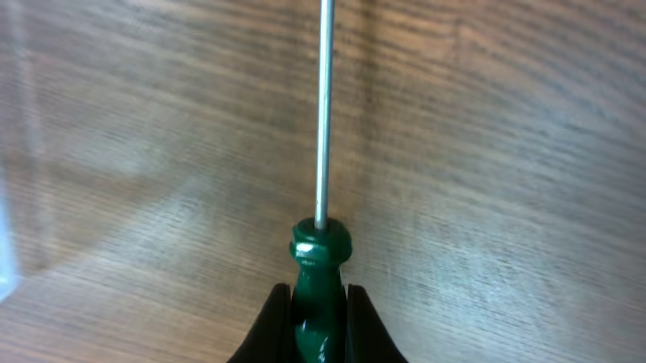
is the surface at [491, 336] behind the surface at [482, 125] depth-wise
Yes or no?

yes

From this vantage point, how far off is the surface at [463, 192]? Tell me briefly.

It's about 92 mm away.

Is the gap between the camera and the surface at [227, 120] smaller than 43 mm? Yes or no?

no

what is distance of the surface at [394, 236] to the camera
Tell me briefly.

Approximately 99 mm.

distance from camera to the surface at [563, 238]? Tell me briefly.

94 mm from the camera.

